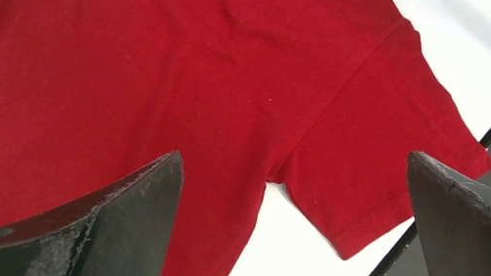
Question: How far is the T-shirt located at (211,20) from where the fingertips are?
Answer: About 266 mm.

